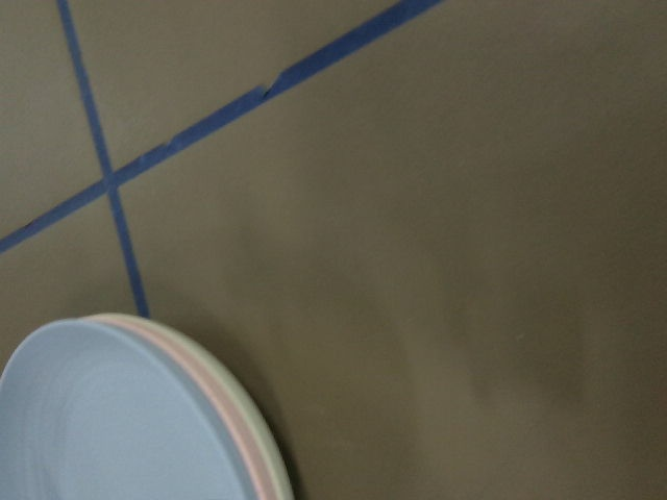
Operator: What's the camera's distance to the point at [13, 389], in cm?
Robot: About 30.5 cm from the camera.
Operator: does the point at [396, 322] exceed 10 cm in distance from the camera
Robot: Yep
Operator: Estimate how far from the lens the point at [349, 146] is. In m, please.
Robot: Roughly 0.225 m from the viewpoint.
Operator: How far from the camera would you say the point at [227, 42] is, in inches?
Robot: Approximately 10.0 in.
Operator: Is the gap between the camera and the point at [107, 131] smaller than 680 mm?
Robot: Yep
